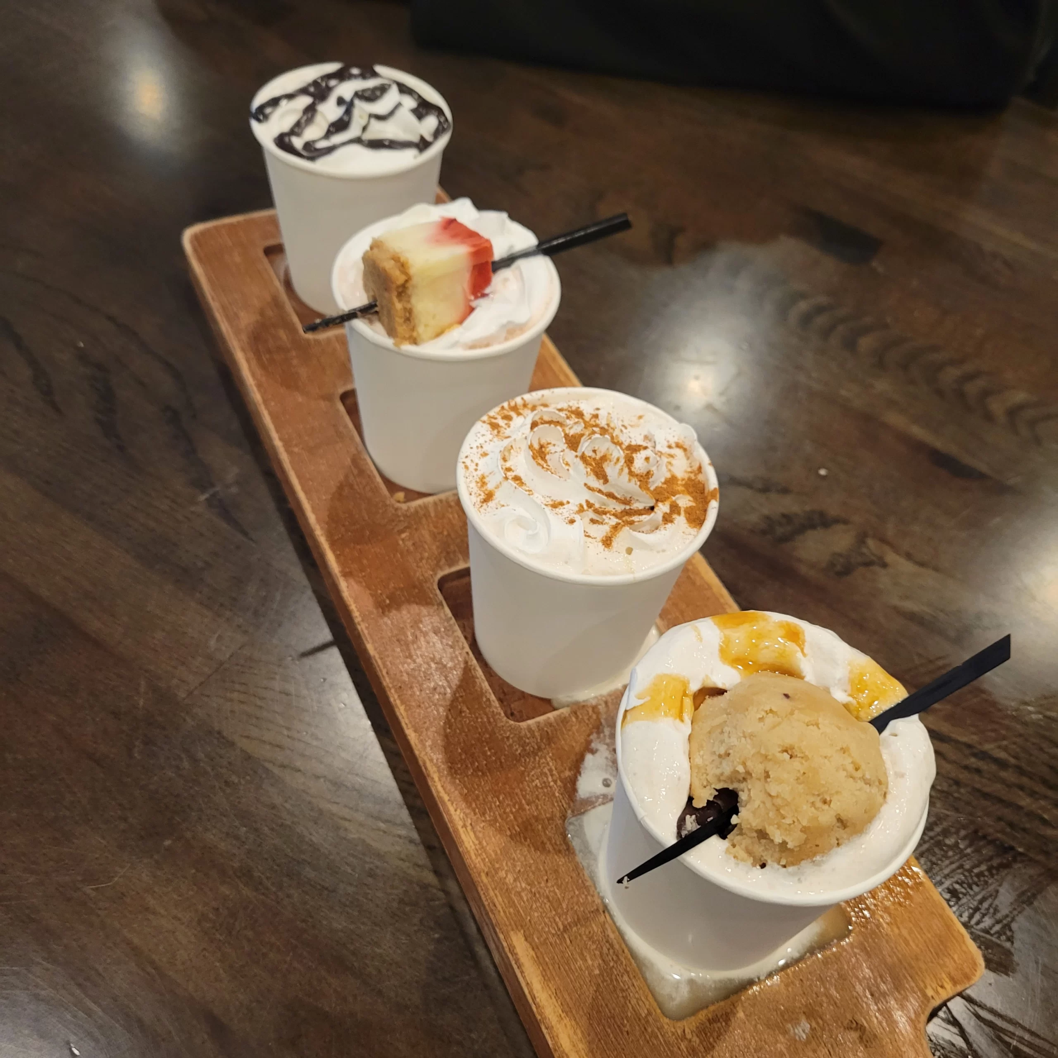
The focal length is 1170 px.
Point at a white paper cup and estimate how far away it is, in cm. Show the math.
Position in the image: (705, 900)
Edges: (603, 866), (879, 885)
Size in pixels = √((879 − 603)² + (885 − 866)²) = 277 px
Physical size ≈ 6.7 cm
Distance from the camera = focal length × physical size / size in pixels = 1170 × 6.7 / 277 = 28.3 cm
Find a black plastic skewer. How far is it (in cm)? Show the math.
Position in the image: (508, 260)
Edges: (305, 330), (628, 222)
Size in pixels = √((628 − 305)² + (330 − 222)²) = 341 px
Physical size ≈ 11.2 cm
Distance from the camera = focal length × physical size / size in pixels = 1170 × 11.2 / 341 = 38.4 cm
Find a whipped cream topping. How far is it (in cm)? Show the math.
Position in the image: (672, 766)
Edges: (624, 696), (913, 836)
Size in pixels = √((913 − 624)² + (836 − 696)²) = 321 px
Physical size ≈ 7.5 cm
Distance from the camera = focal length × physical size / size in pixels = 1170 × 7.5 / 321 = 27.3 cm
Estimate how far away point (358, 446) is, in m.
0.407
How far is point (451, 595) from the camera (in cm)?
38.1
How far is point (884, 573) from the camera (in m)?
0.414
